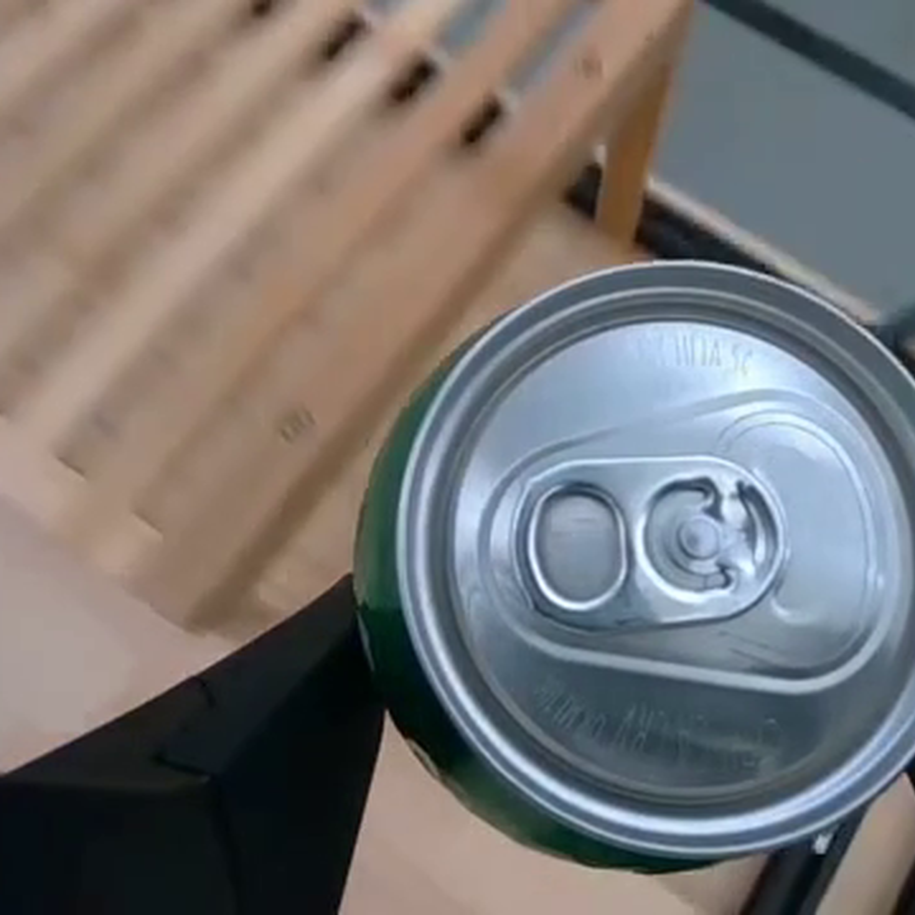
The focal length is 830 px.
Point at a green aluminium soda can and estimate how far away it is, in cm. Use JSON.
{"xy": [664, 570], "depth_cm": 7.7}
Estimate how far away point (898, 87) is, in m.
1.50
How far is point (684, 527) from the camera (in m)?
0.08
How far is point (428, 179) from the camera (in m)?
0.24
